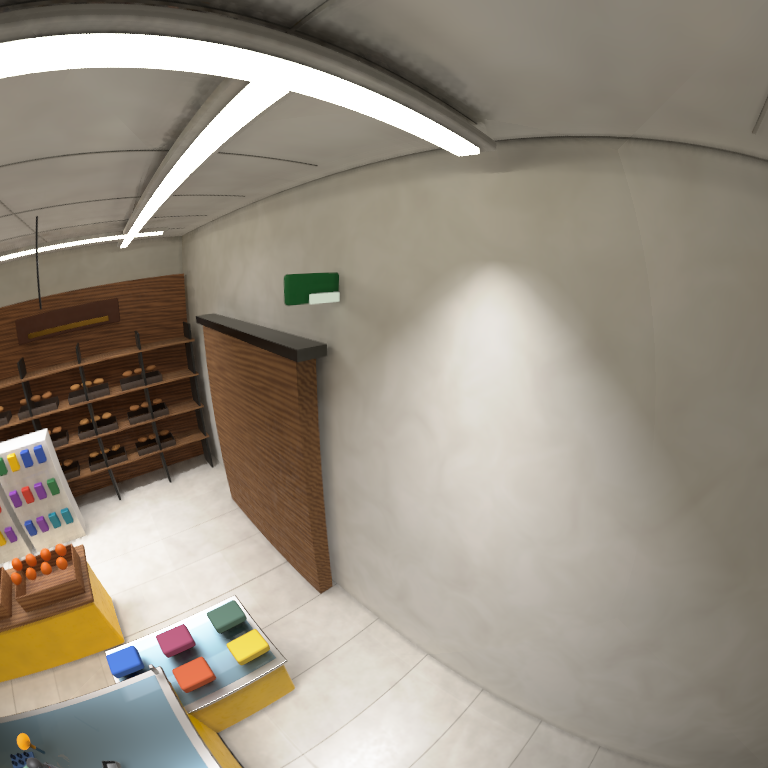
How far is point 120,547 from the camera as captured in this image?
304.7cm

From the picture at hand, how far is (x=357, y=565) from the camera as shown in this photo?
2731 millimetres

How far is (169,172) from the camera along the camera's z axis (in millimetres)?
1070

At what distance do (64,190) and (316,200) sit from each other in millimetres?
1623

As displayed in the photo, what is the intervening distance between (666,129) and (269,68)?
117.2cm

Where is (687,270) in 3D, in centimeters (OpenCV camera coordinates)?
(103.0, -38.5, 80.8)

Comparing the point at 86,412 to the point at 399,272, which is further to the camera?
the point at 86,412

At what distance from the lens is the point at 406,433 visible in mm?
1939

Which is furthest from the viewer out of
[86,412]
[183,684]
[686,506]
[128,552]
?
[86,412]

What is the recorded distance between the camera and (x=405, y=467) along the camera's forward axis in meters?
2.009

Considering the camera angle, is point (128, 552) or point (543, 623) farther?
point (128, 552)

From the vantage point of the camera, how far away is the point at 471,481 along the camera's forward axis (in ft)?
5.534

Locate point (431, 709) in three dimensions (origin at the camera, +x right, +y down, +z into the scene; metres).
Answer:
(0.372, 2.551, 1.839)

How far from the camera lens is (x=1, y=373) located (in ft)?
8.368

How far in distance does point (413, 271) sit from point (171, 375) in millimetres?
4195

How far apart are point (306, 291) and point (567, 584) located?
2129 mm

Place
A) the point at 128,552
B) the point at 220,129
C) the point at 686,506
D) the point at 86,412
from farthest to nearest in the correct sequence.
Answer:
1. the point at 86,412
2. the point at 128,552
3. the point at 686,506
4. the point at 220,129

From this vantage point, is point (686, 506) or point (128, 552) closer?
point (686, 506)

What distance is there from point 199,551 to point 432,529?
117.38 inches

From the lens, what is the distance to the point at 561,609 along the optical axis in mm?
1411

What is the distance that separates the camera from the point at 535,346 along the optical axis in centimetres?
130.5

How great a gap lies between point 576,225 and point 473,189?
483 millimetres

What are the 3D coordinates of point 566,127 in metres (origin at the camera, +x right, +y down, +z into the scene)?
(0.656, -0.922, 0.879)
